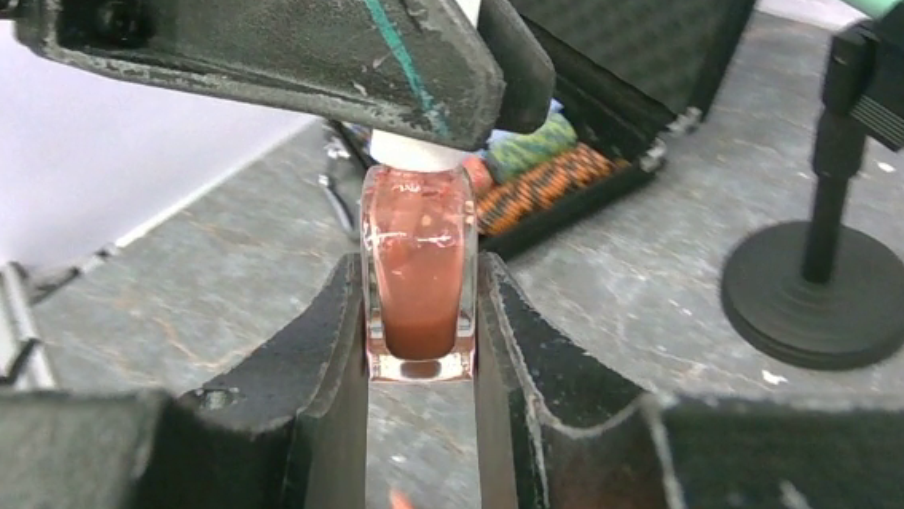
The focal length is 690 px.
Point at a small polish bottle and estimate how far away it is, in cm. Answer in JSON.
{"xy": [420, 227], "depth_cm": 12.1}
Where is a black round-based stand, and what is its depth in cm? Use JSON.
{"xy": [837, 323], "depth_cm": 39.9}
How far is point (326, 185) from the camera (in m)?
0.63
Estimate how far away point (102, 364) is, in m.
0.55
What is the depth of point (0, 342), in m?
0.60
